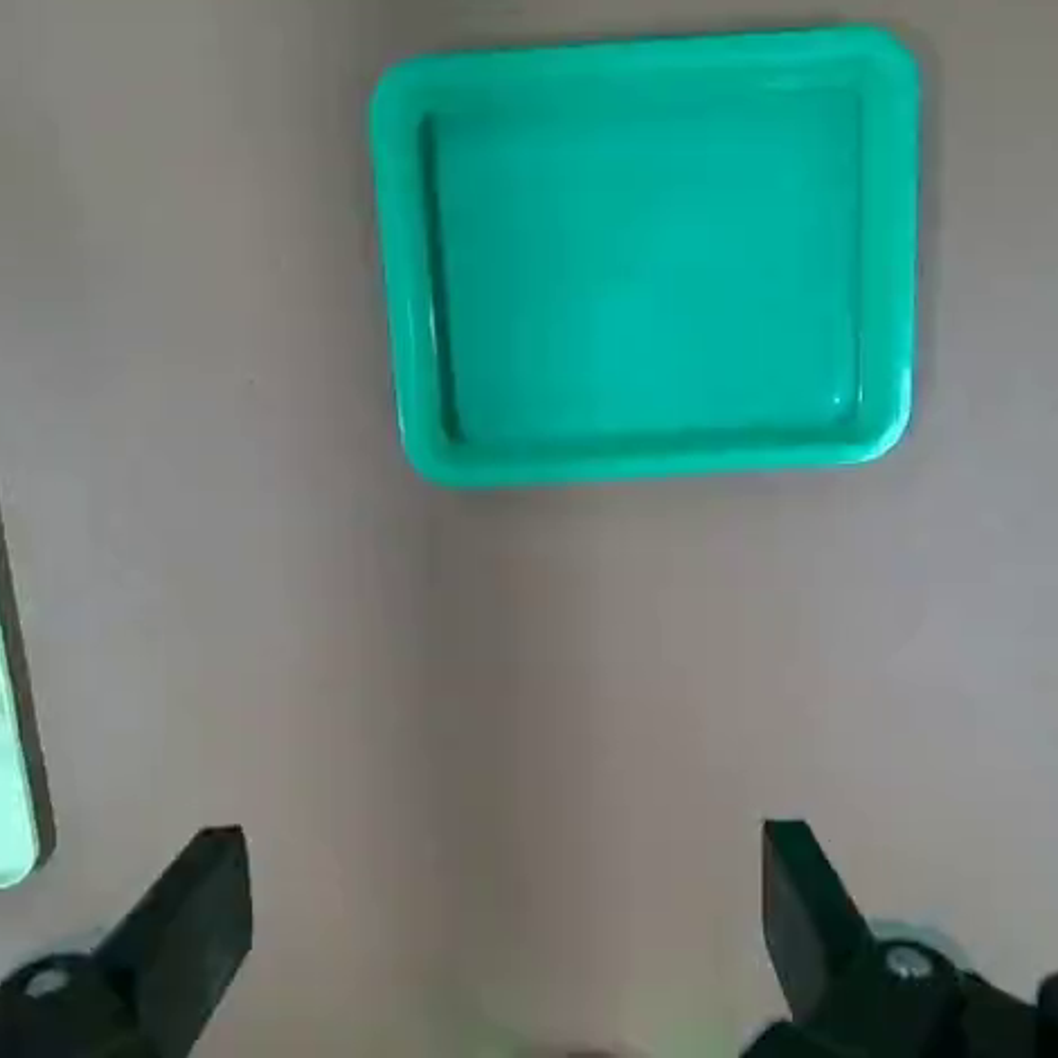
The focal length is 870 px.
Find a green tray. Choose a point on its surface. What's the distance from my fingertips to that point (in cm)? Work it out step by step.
Where the fingertips would meet: pixel (513, 827), depth ≈ 15.6 cm
Green tray: pixel (649, 246), depth ≈ 56.9 cm
Forward = object depth - fingertip depth = 56.9 - 15.6 = 41.3 cm
Right of the fingertips ≈ 6.6 cm
Down from the fingertips ≈ -23.4 cm
Total distance = √(forward² + right² + down²) = √(41.3² + 6.6² + (-23.4)²) = 47.9 cm
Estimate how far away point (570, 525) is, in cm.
61.1
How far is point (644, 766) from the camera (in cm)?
65.1
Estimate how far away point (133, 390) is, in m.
0.595
